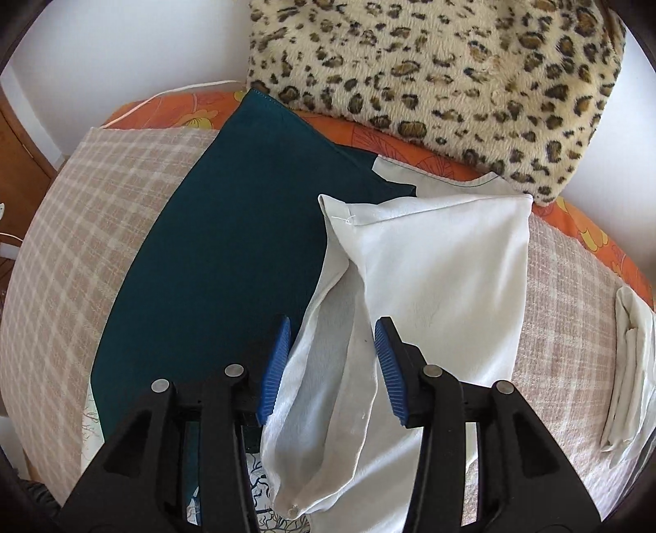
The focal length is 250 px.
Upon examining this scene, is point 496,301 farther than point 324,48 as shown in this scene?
No

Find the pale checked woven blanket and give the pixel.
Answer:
(102, 229)

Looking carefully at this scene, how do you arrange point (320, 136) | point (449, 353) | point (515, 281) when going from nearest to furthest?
1. point (449, 353)
2. point (515, 281)
3. point (320, 136)

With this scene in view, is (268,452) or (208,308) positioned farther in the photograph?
(208,308)

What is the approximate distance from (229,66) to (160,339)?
33.7cm

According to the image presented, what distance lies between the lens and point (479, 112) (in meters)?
0.163

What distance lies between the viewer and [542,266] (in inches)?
6.48

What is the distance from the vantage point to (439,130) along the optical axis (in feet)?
0.619

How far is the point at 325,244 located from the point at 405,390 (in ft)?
0.352

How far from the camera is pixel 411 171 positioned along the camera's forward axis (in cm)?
19.2

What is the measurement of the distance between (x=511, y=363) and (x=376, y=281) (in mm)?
115

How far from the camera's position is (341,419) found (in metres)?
0.111

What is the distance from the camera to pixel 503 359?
129mm

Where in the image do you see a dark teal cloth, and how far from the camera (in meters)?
[230,229], 0.166 meters

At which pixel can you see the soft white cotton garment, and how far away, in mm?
(443, 262), 153 mm

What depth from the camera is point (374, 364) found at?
0.409 ft

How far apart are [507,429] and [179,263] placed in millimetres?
195

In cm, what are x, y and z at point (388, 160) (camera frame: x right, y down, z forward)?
(4.8, -8.1, 19.3)

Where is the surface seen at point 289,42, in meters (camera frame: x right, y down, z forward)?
(-0.037, -0.204, 0.171)

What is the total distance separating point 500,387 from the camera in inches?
2.37
